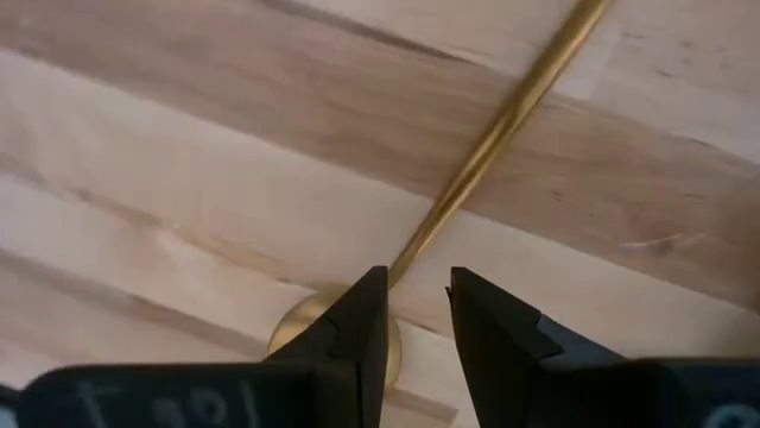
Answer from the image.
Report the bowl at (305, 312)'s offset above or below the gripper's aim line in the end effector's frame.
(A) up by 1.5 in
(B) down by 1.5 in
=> B
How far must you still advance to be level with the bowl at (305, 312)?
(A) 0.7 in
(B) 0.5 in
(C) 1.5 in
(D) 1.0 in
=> C
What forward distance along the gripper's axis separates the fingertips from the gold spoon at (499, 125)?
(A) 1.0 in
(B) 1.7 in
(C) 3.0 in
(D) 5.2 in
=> A
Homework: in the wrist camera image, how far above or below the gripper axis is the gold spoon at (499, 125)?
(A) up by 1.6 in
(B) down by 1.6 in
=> A
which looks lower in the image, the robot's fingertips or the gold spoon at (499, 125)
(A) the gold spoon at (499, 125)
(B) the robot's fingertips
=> B
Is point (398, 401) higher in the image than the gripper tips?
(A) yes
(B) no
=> B
